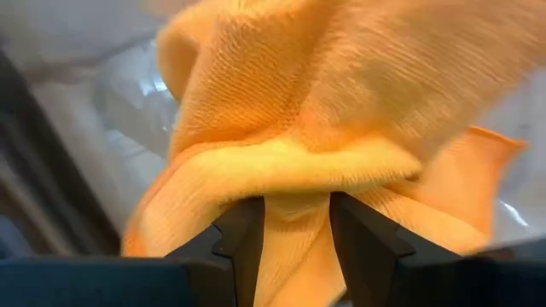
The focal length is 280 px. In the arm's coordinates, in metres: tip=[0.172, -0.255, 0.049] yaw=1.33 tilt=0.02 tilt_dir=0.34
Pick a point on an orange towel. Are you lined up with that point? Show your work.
Orange towel: pixel (293, 174)
Spot straight below the gripper: (300, 203)
Gap right in the image ≈ -0.004 m
Gap up in the image ≈ 0.017 m
Image right, in the arm's axes = (cos(yaw), sin(yaw)) = (cos(1.33), sin(1.33)) = (0.238, 0.971)
Image up, in the arm's axes = (-sin(yaw), cos(yaw)) = (-0.971, 0.238)
Move = gap right * image right + gap up * image up = -0.004 * (0.238, 0.971) + 0.017 * (-0.971, 0.238) = (-0.017, 0.000) m
Goal = tip + move = (0.172, -0.255) + (-0.017, 0.000) = (0.155, -0.255) m
Length of the move = sqrt((-0.017)^2 + 0.000^2) = 0.017 m
Lined up (within 0.02 m)? 0.017 < 0.02, so yes
